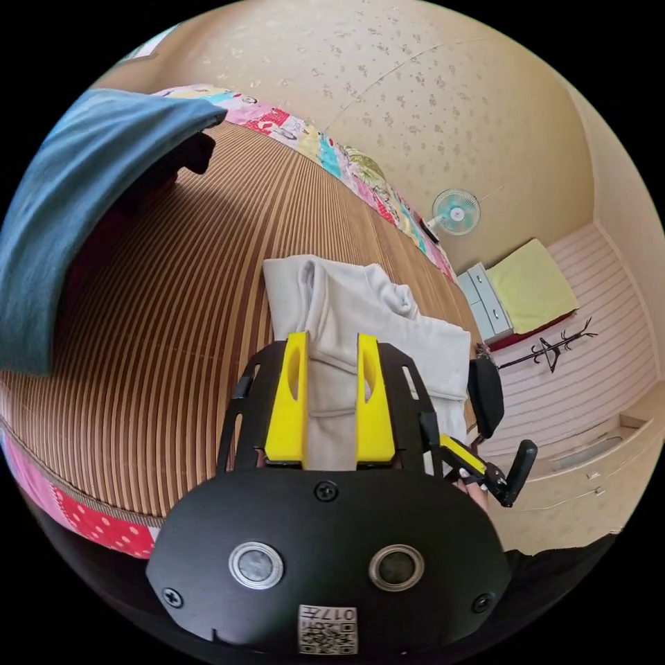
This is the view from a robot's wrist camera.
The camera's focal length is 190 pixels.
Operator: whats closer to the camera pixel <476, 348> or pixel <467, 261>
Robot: Pixel <476, 348>.
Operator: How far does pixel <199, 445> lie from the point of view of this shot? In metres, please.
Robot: 0.125 m.
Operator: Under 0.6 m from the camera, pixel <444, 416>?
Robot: Yes.
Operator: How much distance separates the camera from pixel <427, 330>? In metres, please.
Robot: 0.396 m.
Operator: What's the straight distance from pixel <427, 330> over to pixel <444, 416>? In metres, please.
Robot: 0.198 m.
